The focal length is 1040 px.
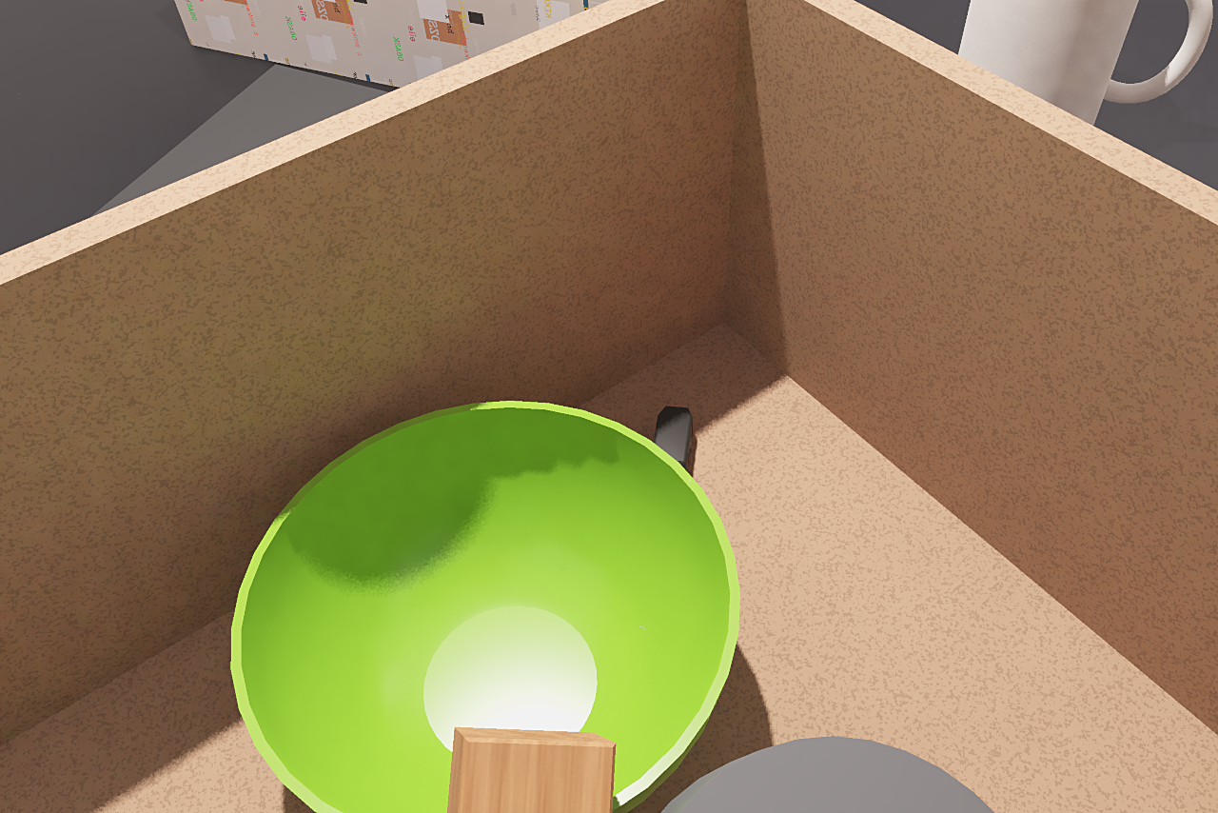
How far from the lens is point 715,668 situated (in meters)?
0.308

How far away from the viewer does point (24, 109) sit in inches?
24.45

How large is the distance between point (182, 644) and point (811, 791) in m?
0.239

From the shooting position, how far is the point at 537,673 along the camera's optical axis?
360 mm

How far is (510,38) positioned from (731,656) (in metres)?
0.388

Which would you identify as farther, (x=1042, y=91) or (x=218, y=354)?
(x=1042, y=91)

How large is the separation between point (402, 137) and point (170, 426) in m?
0.113

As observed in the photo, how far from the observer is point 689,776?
0.338m

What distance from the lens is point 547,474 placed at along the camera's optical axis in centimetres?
37.5

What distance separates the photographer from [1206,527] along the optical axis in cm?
30.1

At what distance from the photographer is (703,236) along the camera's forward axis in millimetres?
425

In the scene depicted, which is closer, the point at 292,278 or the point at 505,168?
the point at 292,278

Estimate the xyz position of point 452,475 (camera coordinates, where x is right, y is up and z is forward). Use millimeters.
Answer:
(-56, -25, 374)

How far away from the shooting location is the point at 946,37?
0.626 meters

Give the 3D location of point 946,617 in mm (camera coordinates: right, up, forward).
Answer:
(121, -76, 372)

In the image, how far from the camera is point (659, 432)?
1.365ft

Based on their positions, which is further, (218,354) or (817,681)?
(817,681)

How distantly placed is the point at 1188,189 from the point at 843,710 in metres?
0.193

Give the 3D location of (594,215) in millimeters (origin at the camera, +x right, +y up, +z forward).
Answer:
(-5, 69, 377)

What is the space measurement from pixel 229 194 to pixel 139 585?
0.483 feet

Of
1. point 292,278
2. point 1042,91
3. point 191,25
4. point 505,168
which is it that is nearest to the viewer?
point 292,278

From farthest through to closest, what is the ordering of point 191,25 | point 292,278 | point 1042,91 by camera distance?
point 191,25
point 1042,91
point 292,278

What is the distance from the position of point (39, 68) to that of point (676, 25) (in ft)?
1.625
